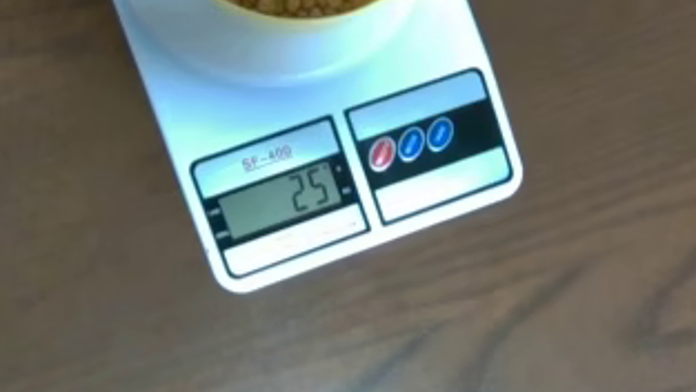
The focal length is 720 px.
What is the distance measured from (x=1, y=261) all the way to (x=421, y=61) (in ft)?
0.698

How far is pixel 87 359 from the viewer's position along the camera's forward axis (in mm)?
326

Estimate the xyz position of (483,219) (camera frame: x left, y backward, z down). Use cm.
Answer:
(-6.7, -35.6, 1.2)

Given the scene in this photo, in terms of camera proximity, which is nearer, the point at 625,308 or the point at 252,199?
the point at 252,199

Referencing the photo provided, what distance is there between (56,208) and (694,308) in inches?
12.47

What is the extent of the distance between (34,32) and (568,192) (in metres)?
0.267

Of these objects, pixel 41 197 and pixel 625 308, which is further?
pixel 625 308

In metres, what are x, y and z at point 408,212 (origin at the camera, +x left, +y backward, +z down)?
(-0.028, -0.337, 0.008)

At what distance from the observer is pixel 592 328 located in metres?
0.354

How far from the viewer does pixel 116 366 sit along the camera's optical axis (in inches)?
12.88

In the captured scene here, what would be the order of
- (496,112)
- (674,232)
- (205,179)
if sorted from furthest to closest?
(674,232), (496,112), (205,179)

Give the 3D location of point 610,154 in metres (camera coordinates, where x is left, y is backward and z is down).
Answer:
(-0.133, -0.368, -0.020)

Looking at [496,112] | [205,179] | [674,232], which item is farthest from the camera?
[674,232]

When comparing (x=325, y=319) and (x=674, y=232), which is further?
(x=674, y=232)

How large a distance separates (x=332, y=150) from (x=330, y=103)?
0.069 ft

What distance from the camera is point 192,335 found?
33.3 cm

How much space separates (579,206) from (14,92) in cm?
27.6

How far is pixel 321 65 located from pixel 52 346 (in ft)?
0.574

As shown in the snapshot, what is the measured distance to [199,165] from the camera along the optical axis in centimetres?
32.3

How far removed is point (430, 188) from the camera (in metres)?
0.338

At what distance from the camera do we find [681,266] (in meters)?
0.364

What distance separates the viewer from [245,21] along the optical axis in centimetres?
27.5

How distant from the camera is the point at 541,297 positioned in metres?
0.354
